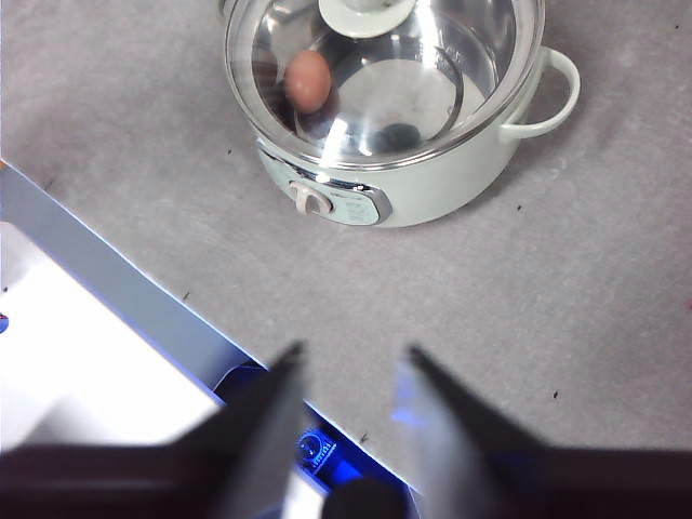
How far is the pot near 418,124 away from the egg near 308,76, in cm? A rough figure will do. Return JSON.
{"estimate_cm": 11}
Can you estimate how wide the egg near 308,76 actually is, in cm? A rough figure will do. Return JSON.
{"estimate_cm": 4}
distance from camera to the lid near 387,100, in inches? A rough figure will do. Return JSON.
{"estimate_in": 19}
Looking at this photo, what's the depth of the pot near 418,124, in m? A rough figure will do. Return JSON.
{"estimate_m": 0.45}
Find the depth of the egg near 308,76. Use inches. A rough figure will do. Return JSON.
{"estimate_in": 18}
